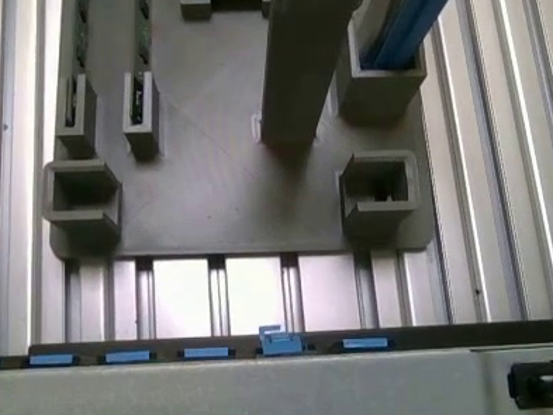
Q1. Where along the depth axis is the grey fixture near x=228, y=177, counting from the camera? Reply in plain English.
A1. The camera's distance to the grey fixture near x=228, y=177 comes out to 12.1 inches.

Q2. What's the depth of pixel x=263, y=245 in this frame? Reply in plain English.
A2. The camera depth at pixel x=263, y=245 is 11.7 inches.

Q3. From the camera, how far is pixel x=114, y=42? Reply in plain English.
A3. Pixel x=114, y=42 lies at roughly 12.8 inches from the camera.

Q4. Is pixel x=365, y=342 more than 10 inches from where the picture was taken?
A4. No.

